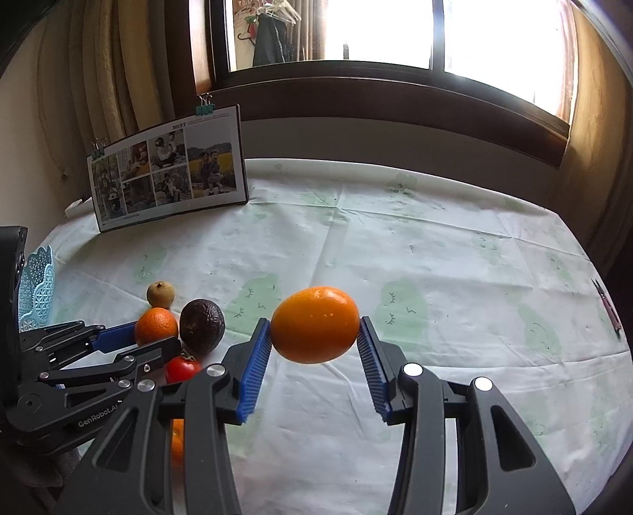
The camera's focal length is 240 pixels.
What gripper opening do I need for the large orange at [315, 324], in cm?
4.1 centimeters
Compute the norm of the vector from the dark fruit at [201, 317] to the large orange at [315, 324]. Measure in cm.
9.9 centimeters
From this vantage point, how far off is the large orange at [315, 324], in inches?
4.0 inches
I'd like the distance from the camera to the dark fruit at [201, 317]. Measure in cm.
15.7 centimeters
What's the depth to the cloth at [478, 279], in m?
0.204 meters
